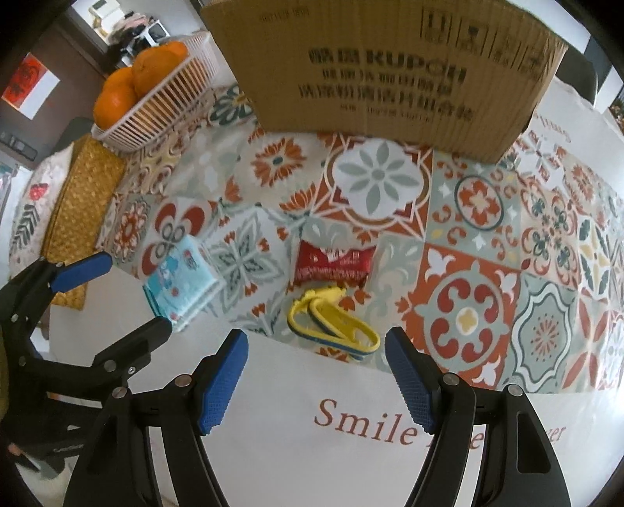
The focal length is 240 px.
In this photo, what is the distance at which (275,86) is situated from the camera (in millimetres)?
146

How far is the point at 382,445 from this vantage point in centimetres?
14.2

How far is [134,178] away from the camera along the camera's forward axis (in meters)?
0.26

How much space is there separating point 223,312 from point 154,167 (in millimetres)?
228

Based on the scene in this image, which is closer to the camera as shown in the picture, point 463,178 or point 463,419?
point 463,419

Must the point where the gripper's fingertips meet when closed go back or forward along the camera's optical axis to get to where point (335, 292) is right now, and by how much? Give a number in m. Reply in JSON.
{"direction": "forward", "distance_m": 0.034}

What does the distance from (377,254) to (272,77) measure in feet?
0.52

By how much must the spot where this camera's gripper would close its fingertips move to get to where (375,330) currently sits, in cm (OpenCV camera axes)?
(4.1, 0.7, 3.3)

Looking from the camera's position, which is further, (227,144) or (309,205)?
(227,144)

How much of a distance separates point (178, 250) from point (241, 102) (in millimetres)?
206

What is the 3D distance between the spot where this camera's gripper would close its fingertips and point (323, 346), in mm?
43

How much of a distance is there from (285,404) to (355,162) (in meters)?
0.20

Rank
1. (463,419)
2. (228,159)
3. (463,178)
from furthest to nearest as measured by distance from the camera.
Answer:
(228,159)
(463,178)
(463,419)

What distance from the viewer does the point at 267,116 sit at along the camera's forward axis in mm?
185

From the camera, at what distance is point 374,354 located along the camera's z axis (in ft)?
0.52

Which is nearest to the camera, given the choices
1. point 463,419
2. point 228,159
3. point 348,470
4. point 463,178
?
point 463,419

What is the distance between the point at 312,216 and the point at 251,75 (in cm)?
12.7

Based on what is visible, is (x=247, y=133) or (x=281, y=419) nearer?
(x=281, y=419)

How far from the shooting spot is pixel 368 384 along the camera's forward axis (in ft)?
0.51

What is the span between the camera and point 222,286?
0.19 m

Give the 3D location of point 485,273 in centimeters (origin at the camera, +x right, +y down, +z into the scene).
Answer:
(13.1, 0.4, 15.3)

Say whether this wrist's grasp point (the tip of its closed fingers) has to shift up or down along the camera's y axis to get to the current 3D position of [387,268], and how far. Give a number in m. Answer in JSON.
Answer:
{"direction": "up", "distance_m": 0.036}

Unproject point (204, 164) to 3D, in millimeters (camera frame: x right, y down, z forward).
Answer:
(-122, -114, 225)

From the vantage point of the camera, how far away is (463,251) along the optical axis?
6.26 inches

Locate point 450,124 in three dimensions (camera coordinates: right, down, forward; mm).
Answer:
(104, -111, 139)

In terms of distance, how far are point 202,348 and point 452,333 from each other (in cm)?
20.1

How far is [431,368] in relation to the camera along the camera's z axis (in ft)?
0.26
